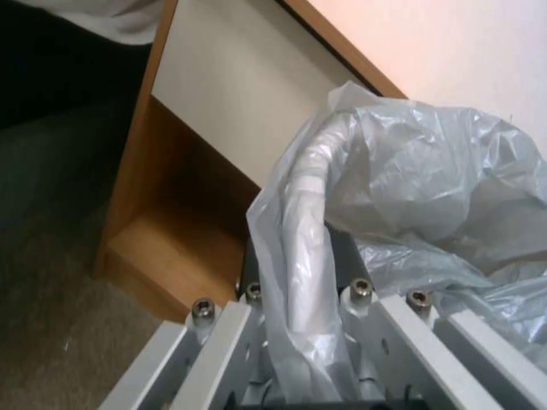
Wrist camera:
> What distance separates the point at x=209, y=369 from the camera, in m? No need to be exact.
0.07 m
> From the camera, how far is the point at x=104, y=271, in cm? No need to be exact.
46 cm
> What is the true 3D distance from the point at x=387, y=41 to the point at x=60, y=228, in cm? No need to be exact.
67 cm
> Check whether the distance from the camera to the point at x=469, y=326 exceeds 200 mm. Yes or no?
no
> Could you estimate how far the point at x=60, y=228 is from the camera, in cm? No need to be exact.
48 cm
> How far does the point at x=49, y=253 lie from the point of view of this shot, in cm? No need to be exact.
45 cm
